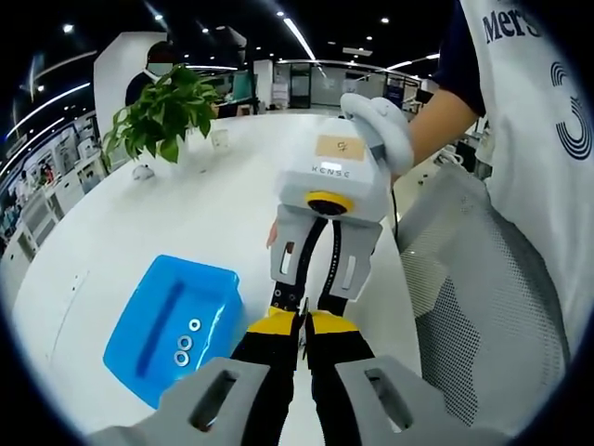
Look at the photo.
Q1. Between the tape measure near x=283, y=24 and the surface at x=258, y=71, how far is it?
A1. There isn't a tape measure in this view.

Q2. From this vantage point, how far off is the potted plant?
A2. Around 0.32m.

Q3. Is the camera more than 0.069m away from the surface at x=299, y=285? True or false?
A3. True.

